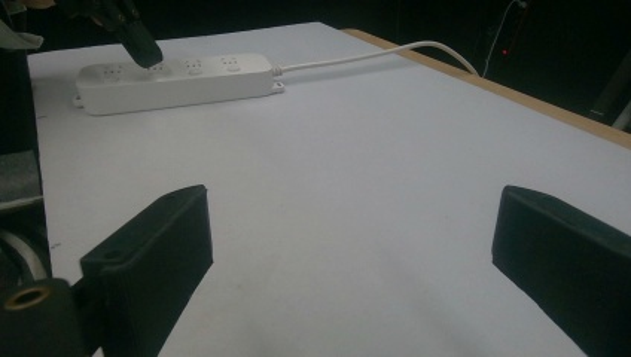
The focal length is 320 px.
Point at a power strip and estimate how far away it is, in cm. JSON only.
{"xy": [119, 87], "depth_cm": 32.5}
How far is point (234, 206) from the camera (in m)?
0.240
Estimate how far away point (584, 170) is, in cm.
30.3
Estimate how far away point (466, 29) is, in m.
1.587
